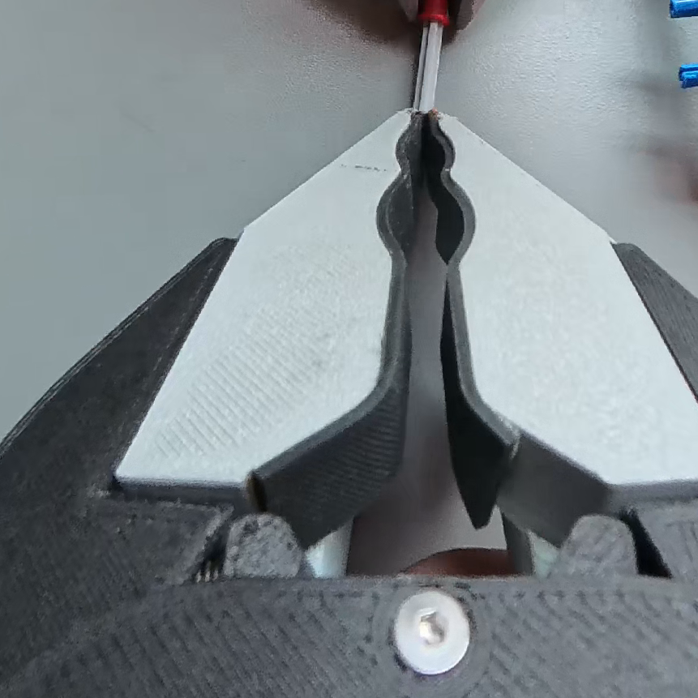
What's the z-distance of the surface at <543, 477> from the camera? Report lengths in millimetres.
71 millimetres

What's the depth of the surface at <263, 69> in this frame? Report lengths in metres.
0.149 metres

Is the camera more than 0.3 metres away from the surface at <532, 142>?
no

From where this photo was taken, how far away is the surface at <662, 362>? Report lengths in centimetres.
7.6 centimetres

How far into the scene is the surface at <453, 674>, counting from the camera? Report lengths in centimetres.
5.5 centimetres

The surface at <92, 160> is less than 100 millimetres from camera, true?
no

